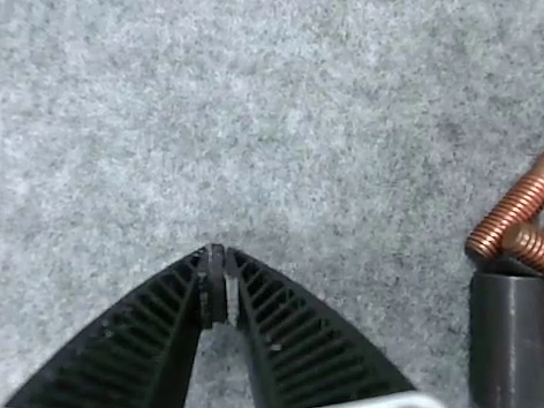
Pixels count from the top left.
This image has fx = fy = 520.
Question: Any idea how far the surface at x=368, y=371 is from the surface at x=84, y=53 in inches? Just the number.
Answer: 4

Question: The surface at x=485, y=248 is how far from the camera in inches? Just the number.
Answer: 5

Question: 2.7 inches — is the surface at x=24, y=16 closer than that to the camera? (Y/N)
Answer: N

